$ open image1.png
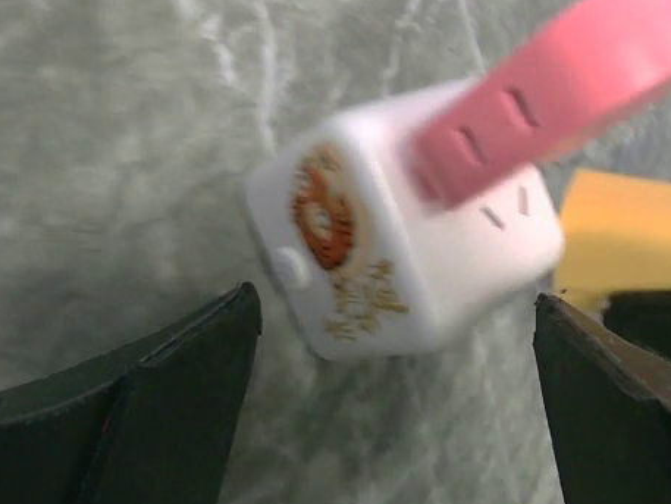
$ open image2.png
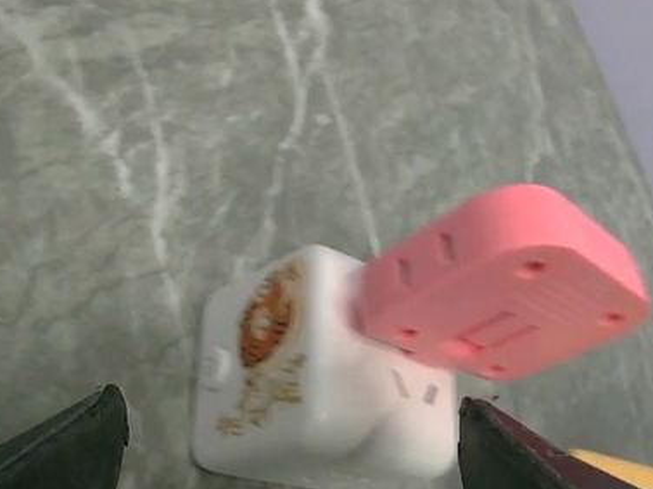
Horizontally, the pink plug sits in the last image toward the right.
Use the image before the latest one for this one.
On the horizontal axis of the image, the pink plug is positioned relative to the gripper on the right.
